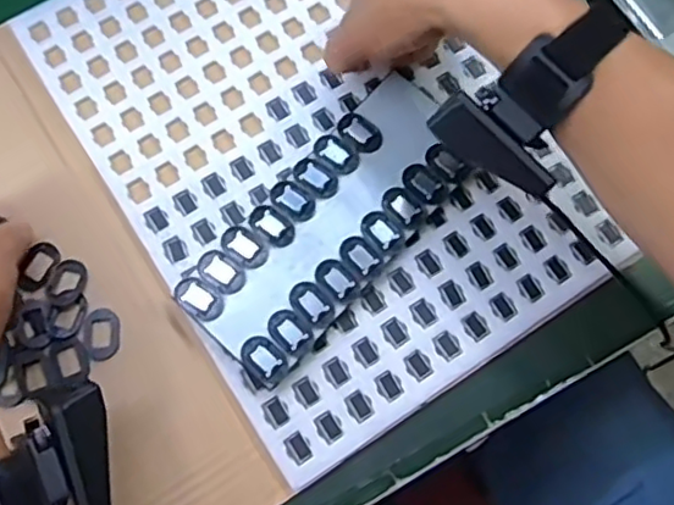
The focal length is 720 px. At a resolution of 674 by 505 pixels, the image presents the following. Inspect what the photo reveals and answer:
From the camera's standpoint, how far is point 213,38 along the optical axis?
1.542ft

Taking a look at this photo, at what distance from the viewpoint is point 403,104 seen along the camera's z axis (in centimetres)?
45.3

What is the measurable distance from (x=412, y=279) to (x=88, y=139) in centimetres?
22.2

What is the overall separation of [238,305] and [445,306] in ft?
0.396

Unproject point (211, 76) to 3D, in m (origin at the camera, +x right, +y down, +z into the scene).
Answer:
(-0.083, -0.116, 0.463)

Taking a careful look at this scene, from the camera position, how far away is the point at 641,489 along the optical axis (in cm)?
55.9

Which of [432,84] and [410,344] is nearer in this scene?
[410,344]

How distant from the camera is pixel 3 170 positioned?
44.1 centimetres

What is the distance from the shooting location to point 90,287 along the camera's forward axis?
421 mm

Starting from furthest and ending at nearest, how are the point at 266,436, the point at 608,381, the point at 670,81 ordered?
the point at 608,381 > the point at 266,436 > the point at 670,81

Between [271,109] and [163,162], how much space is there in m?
0.077

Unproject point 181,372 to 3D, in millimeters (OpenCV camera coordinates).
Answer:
(-90, 69, 412)

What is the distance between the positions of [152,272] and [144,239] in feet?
0.068

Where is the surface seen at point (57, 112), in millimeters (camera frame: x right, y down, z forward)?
(-180, -90, 453)

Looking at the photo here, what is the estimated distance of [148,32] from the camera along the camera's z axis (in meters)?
0.471

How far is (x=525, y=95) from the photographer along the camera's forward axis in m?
0.348

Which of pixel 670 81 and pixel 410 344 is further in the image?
pixel 410 344

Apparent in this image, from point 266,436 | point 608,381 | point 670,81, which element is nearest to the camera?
point 670,81

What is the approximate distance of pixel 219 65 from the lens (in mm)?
465

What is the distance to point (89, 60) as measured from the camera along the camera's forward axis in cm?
46.4

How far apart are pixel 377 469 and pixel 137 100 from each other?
27.2cm

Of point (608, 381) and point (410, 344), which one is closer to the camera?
point (410, 344)

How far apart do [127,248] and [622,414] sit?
0.405 metres
